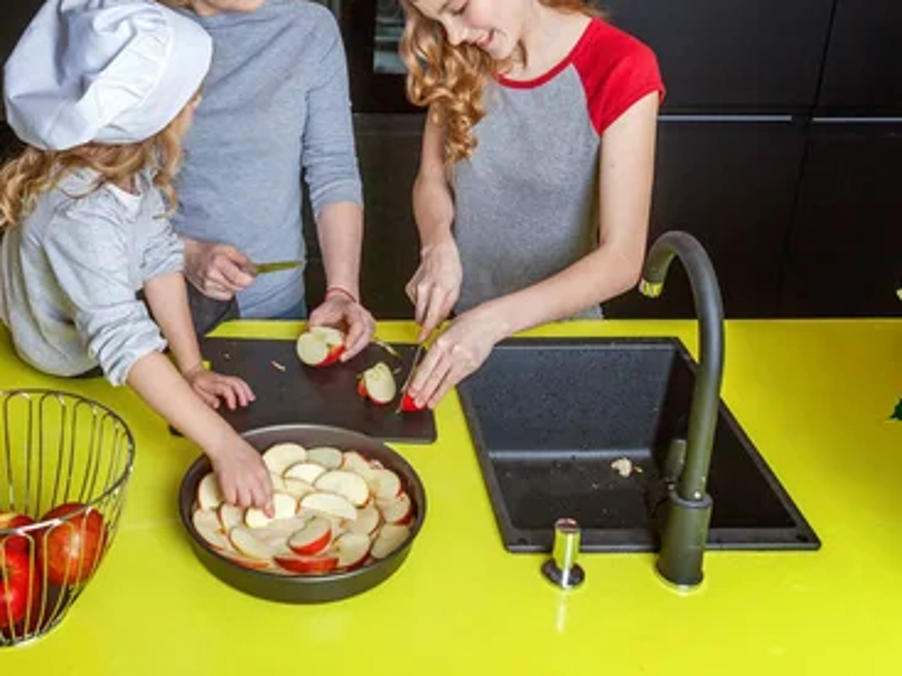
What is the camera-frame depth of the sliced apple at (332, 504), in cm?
114.6
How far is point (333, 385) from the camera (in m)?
1.401
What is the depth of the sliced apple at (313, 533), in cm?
110.0
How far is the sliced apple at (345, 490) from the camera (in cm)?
116.9
